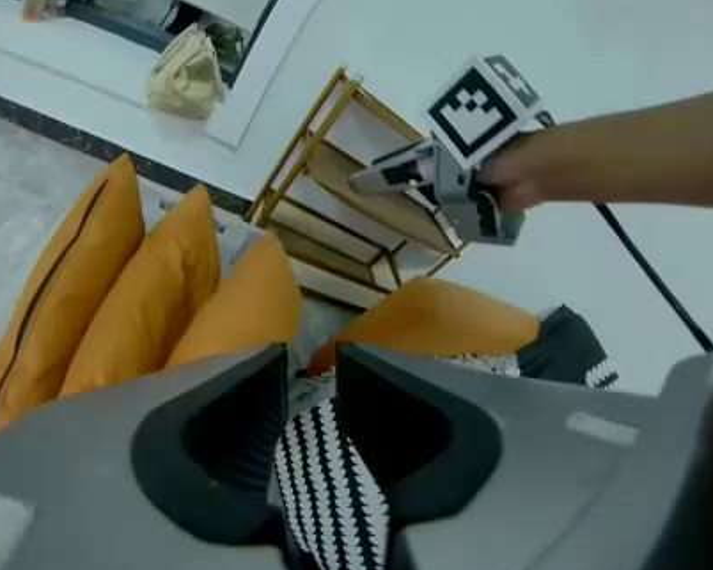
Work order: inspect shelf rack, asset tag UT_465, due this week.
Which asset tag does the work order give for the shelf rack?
The work order gives the asset tag UT_465.
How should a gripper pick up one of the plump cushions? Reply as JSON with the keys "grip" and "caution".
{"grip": "Pinch a corner or edge of the fabric and close firmly", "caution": "Lift slowly so the soft cushion does not slip or knock its neighbours"}
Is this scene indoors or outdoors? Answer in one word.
Indoors
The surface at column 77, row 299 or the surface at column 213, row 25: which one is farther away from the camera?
surface at column 213, row 25
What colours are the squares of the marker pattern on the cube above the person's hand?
Black and white
